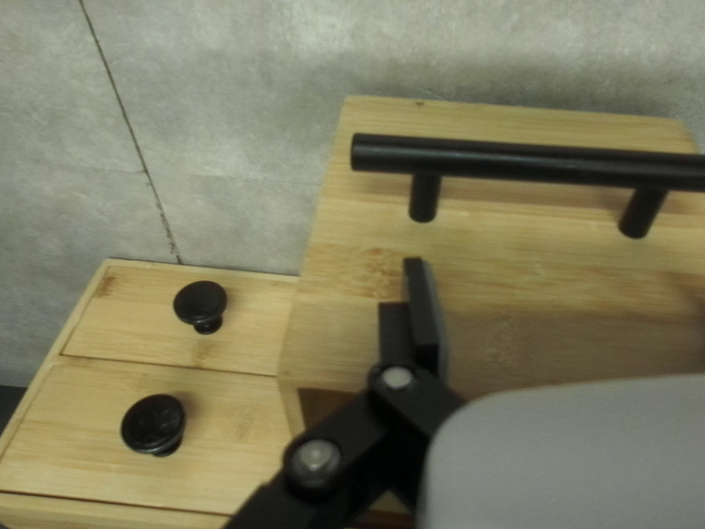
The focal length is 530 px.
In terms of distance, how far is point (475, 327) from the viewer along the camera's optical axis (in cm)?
15.4

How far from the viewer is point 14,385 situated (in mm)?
578

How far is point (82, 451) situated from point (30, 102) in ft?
0.607

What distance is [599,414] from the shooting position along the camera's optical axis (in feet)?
0.245

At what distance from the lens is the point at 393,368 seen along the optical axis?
0.357 ft

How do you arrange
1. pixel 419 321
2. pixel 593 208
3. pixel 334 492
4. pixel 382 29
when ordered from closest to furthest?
pixel 334 492 < pixel 419 321 < pixel 593 208 < pixel 382 29

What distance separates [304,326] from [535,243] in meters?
0.083

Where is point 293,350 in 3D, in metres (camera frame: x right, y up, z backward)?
(-0.016, -0.024, -0.149)

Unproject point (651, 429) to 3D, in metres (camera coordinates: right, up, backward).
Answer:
(0.042, -0.023, -0.071)

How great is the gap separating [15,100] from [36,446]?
182 millimetres

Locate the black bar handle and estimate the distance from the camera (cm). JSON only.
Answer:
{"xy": [551, 163], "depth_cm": 16.7}

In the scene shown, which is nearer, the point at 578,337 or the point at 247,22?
the point at 578,337

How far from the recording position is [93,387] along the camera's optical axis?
303 millimetres

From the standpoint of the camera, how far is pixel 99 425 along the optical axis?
0.949 feet

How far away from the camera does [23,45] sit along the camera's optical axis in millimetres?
265

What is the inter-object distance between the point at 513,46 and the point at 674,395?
0.620 feet

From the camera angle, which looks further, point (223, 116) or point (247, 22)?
point (223, 116)

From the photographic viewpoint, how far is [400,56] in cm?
23.7
